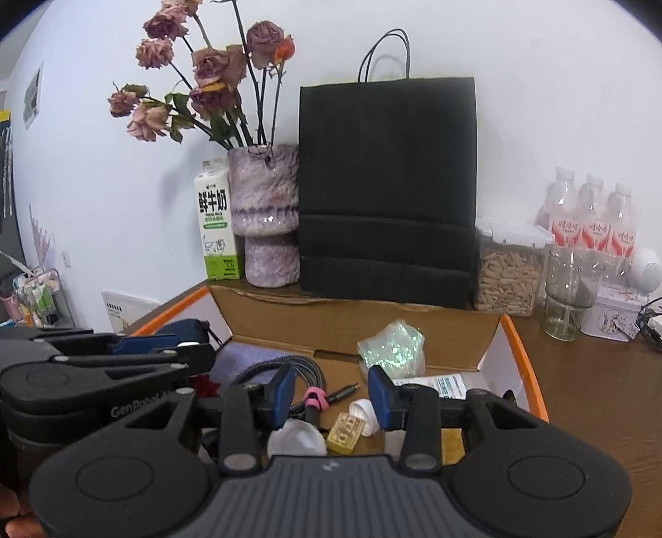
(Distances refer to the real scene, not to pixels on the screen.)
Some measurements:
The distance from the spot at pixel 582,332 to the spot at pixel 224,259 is 62.8 cm.
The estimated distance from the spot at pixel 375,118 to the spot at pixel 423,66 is 16.8 cm.
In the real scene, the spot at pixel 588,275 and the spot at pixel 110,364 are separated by 53.2 cm, point to point.
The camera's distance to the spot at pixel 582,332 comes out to 33.7 cm.
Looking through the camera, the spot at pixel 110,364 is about 10.3 cm away.
